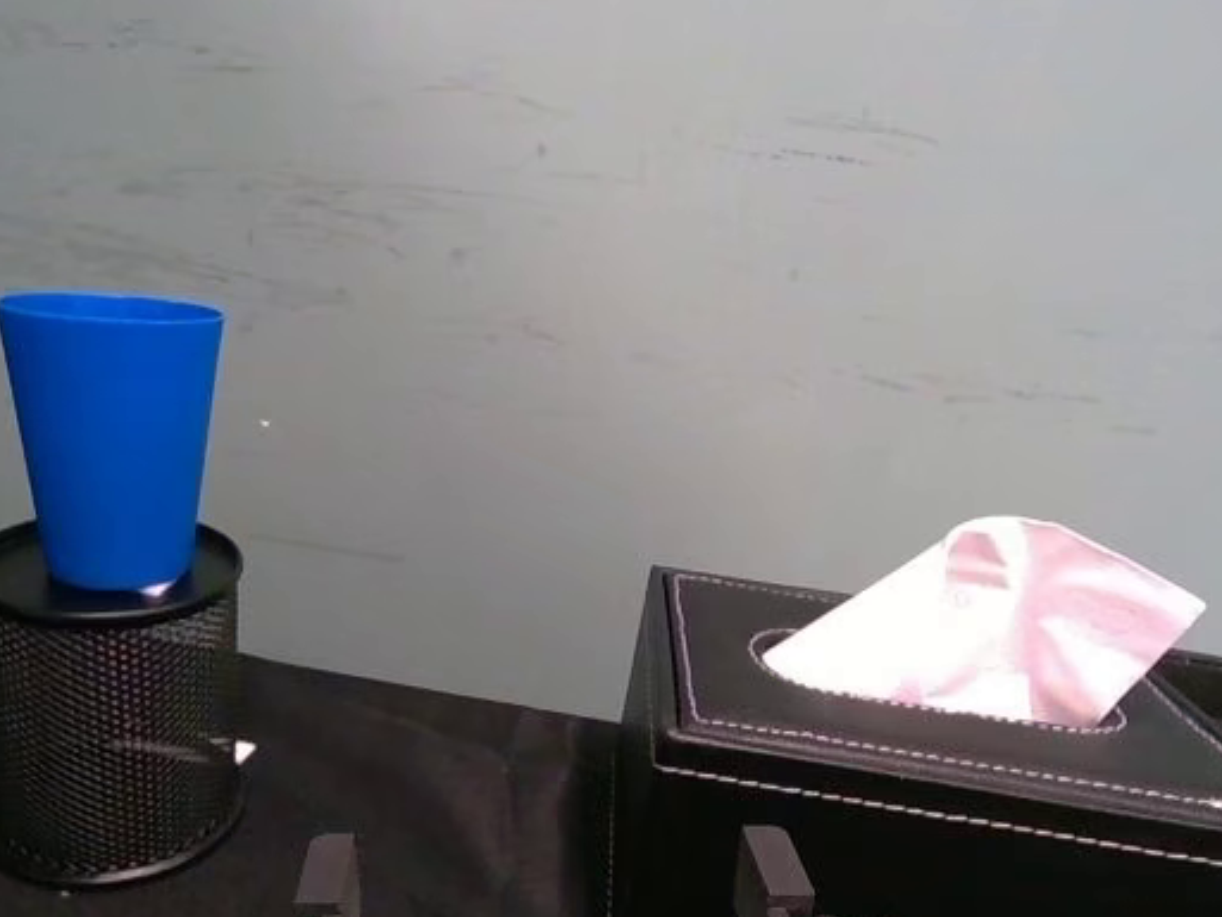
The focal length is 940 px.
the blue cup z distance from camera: 25.0cm
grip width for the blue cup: 5.0cm
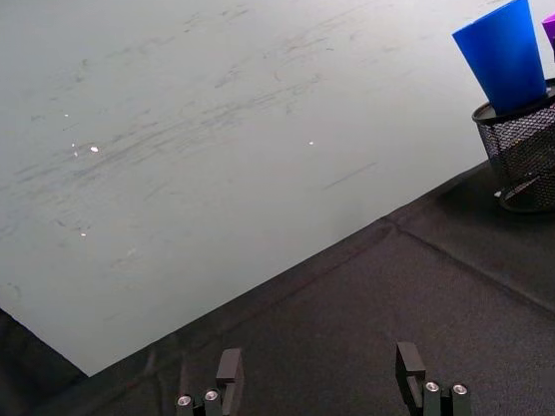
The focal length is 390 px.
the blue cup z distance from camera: 31.9cm
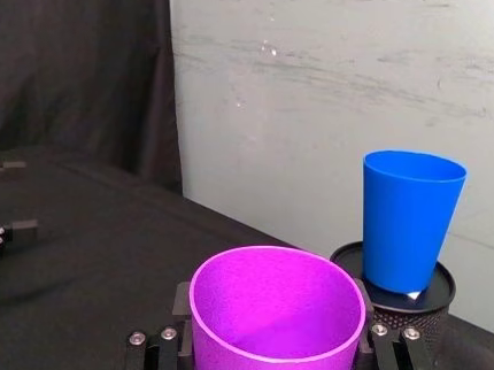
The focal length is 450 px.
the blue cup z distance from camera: 26.3cm
